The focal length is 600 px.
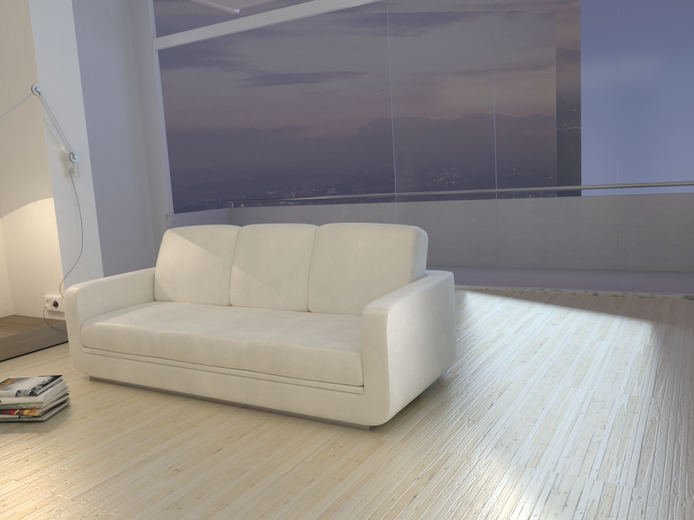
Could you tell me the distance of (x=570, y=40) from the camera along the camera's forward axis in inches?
192

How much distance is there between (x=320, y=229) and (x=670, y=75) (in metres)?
3.11

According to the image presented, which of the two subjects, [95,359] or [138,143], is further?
[138,143]

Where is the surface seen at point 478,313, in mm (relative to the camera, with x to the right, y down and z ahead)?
(1017, 418, 4661)

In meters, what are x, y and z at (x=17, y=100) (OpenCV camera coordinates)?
(-2.44, -1.18, 4.44)

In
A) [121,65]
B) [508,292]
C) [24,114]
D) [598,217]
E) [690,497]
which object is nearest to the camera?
[690,497]

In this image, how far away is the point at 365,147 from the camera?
438 inches

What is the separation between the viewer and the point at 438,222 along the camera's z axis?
224 inches

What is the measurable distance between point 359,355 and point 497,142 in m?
3.32

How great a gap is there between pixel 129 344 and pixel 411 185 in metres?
3.28

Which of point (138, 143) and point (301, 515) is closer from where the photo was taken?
point (301, 515)

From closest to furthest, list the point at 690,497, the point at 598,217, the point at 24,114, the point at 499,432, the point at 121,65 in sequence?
the point at 690,497, the point at 499,432, the point at 24,114, the point at 598,217, the point at 121,65

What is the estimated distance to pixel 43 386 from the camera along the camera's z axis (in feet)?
9.89

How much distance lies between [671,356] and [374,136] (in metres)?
8.35

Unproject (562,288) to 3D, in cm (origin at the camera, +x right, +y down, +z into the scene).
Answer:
(187, 25, 521)

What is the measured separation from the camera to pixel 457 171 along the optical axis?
5.52 m

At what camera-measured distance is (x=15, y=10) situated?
429cm

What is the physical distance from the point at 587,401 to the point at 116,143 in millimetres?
6132

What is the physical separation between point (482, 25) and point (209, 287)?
3350mm

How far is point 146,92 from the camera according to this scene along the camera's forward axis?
7313mm

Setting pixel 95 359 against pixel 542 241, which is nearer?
pixel 95 359

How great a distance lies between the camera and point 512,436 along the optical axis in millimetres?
2512

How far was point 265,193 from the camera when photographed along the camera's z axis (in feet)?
35.9
